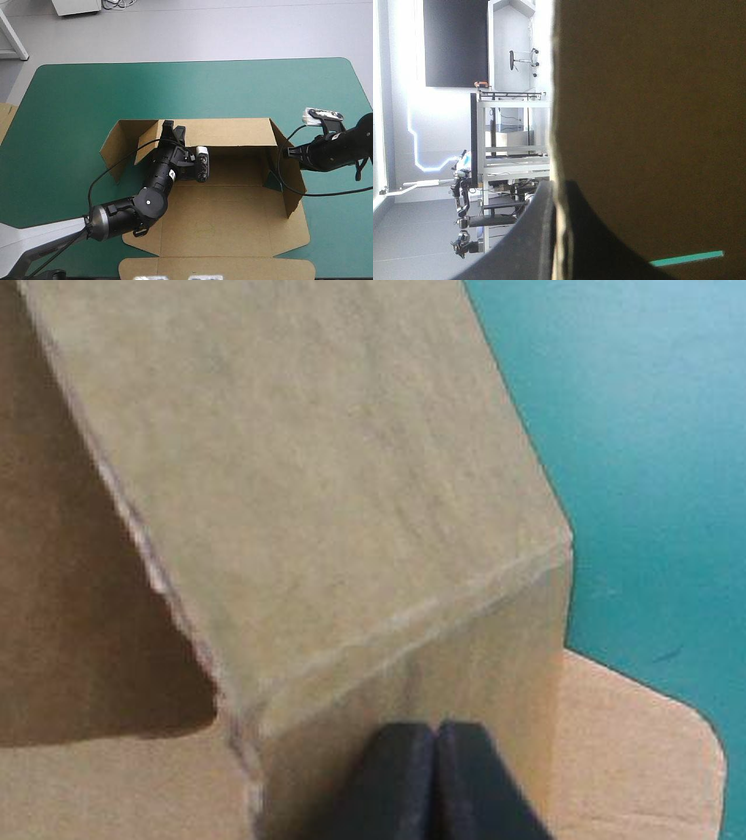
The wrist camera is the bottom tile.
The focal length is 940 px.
Okay, the box seen at (453,492) versus the spot at pixel (724,335): which one's closer to the camera?
Answer: The box seen at (453,492)
What's the camera's distance to the spot at pixel (397,418)?
Answer: 16.6 centimeters
Is the spot at pixel (352,305) farther from the camera than the spot at pixel (552,772), or is it the other way around?
Answer: The spot at pixel (552,772)
Estimate how far from the lens the spot at pixel (694,525) is.
Answer: 23.6 centimeters
What's the depth to the spot at pixel (659,614)?
Answer: 24.2 centimeters
Report the depth value at the spot at pixel (665,466).
Answer: 23.7 centimeters
